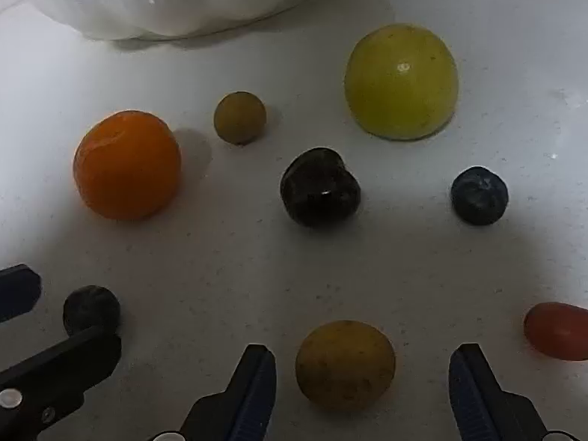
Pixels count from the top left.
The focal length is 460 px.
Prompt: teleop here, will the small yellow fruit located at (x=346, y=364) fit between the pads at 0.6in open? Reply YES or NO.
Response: NO

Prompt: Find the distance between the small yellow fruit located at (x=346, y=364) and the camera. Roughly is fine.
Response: 5in

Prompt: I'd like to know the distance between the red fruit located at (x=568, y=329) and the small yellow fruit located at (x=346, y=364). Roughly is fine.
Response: 3in

